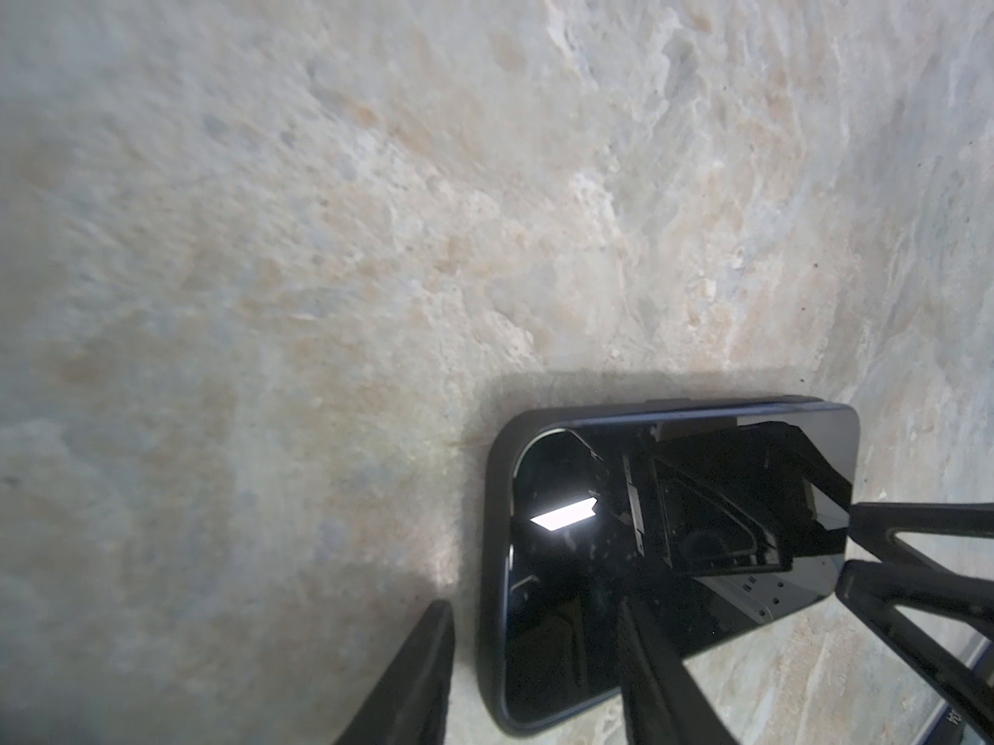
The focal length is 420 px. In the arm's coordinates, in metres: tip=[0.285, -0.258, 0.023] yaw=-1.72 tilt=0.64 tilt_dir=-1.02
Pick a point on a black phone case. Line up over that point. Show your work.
Black phone case: at (494, 516)
Going straight down, the gripper lands at: (526, 617)
Error right in the picture ~ -0.006 m
Error up in the picture ~ 0.021 m
Picture right, in the arm's axes = (cos(yaw), sin(yaw)) = (cos(-1.72), sin(-1.72)) = (-0.149, -0.989)
Picture up, in the arm's axes = (-sin(yaw), cos(yaw)) = (0.989, -0.149)
Move = error right * picture right + error up * picture up = -0.006 * (-0.149, -0.989) + 0.021 * (0.989, -0.149) = (0.022, 0.003) m
Goal = tip + move = (0.285, -0.258) + (0.022, 0.003) = (0.307, -0.255) m
Distance to move = sqrt(0.022**2 + 0.003**2) = 0.022 m
Already lined up (within 0.02 m)? 0.022 >= 0.02, so no
